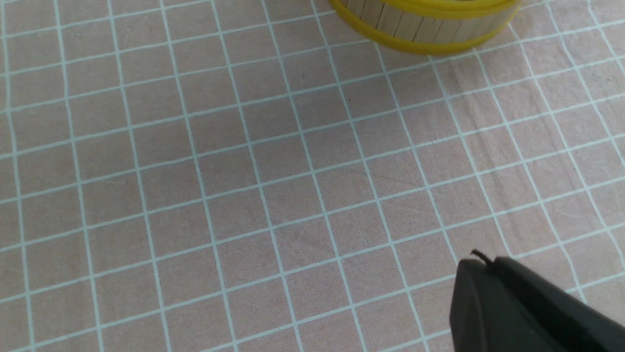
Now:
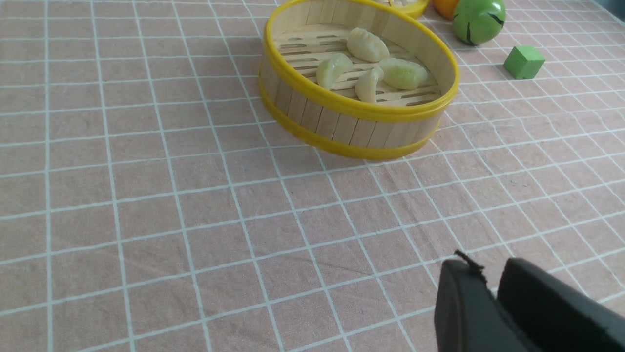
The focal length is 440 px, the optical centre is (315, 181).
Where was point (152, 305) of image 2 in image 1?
[227, 215]
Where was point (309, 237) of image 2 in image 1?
[364, 149]
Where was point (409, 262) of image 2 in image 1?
[463, 173]
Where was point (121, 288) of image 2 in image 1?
[201, 199]
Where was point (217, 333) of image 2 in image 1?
[282, 240]
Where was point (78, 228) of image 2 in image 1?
[158, 144]
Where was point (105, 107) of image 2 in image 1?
[164, 8]
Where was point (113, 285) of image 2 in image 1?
[194, 197]
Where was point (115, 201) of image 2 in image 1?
[186, 115]
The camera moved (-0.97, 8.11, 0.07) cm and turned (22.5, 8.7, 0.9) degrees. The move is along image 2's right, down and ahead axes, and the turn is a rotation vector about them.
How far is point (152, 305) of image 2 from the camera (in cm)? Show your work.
In image 1: (227, 215)
Lens distortion: small
Corrected for the turn = (227, 215) rotated by (-22.5, -8.7, -0.9) degrees = (140, 414)
Parallax in y = 414 - 305 = 109 px
Pixels from centre = 414 - 181 = 233 px
Depth = (focal length * move down - pixels from centre * move ahead) / parallax = (440 * 8.11 - 233 * 0.07) / 109 = (3568.4 - 16.31) / 109 = 3552.09 / 109 = 32.6 cm
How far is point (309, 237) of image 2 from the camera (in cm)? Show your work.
In image 1: (364, 149)
Lens distortion: small
Corrected for the turn = (364, 149) rotated by (-22.5, -8.7, -0.9) degrees = (298, 327)
Parallax in y = 327 - 237 = 90 px
Pixels from centre = 327 - 181 = 146 px
Depth = (focal length * move down - pixels from centre * move ahead) / parallax = (440 * 8.11 - 146 * 0.07) / 90 = (3568.4 - 10.22) / 90 = 3558.18 / 90 = 39.5 cm
